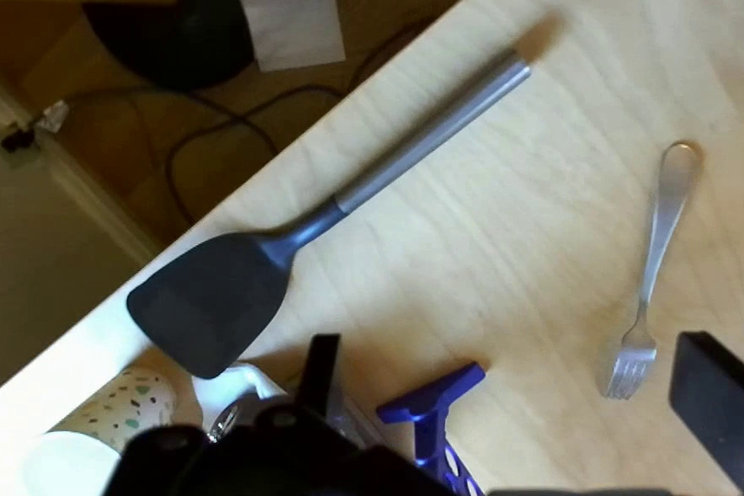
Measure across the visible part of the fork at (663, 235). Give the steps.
Real size ≈ 20.8 cm
Opposite edges: (623, 399), (687, 143)
Apparent size = sqrt((687 - 623)^2 + (399 - 143)^2) = 264 px
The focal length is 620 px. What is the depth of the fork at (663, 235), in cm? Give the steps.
Depth = focal length * real size / apparent size = 620 * 20.8 / 264 = 48.8 cm
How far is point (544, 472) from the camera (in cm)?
54.7
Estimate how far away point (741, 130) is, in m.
0.425
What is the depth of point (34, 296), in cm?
97.2
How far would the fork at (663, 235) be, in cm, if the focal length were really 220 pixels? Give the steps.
Depth = focal length * real size / apparent size = 220 * 20.8 / 264 = 17.3 cm
